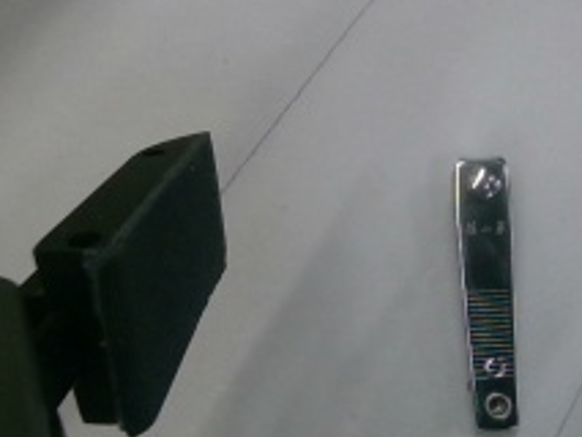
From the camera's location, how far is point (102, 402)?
0.08 meters

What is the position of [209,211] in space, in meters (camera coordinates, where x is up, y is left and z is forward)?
(0.001, 0.014, 0.109)

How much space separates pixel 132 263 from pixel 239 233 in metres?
0.06

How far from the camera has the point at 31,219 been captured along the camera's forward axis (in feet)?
0.49

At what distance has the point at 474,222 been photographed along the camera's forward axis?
123 millimetres

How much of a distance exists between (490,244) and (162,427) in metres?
0.08

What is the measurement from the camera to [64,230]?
8.2 centimetres

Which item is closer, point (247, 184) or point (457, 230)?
point (457, 230)

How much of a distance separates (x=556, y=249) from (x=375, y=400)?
5.3 cm

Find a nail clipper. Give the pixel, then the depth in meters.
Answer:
(485, 290), 0.120 meters

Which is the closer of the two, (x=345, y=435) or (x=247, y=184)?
(x=345, y=435)

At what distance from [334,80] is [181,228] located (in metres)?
0.07

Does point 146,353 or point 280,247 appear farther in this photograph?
point 280,247

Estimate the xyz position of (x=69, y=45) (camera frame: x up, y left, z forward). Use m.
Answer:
(0.045, 0.057, 0.167)

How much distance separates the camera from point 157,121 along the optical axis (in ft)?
0.51

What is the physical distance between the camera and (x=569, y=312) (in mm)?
123

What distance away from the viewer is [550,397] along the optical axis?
118 millimetres

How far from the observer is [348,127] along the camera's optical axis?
0.482 feet
